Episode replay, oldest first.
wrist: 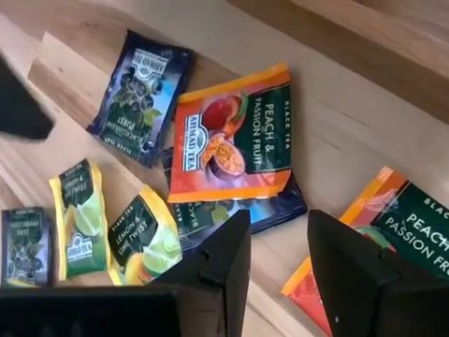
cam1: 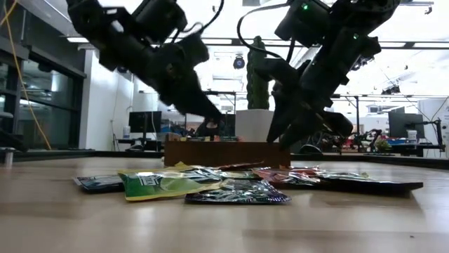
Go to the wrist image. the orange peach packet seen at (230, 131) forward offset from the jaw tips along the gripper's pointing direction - 59 mm
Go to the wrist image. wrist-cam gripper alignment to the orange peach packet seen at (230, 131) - Left by 24 mm, up by 19 mm
